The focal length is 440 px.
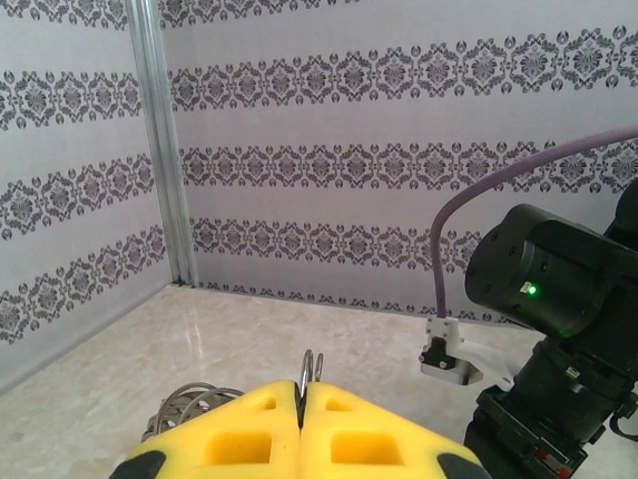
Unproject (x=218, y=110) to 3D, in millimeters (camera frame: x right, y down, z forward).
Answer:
(-173, -221, 749)

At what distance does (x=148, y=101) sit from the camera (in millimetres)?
760

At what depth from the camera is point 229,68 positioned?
2.355 feet

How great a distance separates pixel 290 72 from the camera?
2.257 feet

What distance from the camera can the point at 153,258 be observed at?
805 mm

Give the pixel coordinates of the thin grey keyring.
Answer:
(307, 365)

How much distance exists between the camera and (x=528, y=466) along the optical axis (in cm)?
28.3

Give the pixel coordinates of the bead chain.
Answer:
[188, 403]

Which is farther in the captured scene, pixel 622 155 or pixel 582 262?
pixel 622 155

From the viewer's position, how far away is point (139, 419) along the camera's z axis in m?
0.459

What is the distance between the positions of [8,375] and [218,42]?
1.904ft

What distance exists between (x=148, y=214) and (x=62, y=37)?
30.9cm

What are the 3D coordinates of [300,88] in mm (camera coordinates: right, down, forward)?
(-30, -237, 691)

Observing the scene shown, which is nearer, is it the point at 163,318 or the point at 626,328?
the point at 626,328

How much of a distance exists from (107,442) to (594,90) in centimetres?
70.0

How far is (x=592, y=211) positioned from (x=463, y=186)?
171mm

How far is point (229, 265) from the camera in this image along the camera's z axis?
0.845 meters

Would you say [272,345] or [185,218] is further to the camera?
[185,218]

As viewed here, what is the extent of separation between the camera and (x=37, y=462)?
1.327ft
